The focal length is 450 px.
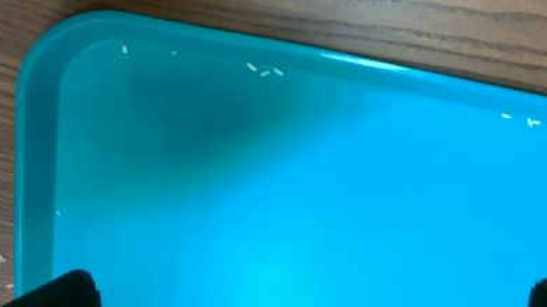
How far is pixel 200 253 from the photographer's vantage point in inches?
11.10

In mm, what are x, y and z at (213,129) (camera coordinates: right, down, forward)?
(-32, -13, 251)

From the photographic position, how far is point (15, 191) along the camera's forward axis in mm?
250

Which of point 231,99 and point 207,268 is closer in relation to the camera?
point 231,99

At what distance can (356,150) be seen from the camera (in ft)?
0.844

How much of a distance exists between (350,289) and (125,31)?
0.672 ft

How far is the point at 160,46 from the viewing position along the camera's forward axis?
0.234 meters

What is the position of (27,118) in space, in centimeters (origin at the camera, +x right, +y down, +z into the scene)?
(-12.3, -1.8, 23.6)

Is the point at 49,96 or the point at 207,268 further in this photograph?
the point at 207,268

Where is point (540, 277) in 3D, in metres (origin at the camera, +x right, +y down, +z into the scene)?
(0.183, 0.085, 0.294)

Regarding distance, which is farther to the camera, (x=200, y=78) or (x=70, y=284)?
(x=200, y=78)

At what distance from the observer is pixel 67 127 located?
24.9 centimetres

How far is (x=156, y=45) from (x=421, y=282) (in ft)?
0.720

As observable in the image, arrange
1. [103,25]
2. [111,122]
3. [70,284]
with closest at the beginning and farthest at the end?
[70,284] → [103,25] → [111,122]

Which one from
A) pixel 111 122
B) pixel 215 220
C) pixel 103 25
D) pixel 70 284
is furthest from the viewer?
pixel 215 220

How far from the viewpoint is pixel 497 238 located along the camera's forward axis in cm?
28.1

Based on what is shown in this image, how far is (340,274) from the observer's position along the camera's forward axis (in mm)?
289

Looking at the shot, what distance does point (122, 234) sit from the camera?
0.904 feet

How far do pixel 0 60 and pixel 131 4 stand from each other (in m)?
0.072

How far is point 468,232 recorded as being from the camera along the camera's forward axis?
11.00 inches

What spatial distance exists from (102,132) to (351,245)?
0.160 metres

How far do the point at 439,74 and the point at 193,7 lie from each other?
135 mm

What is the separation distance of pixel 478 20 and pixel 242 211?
171 millimetres
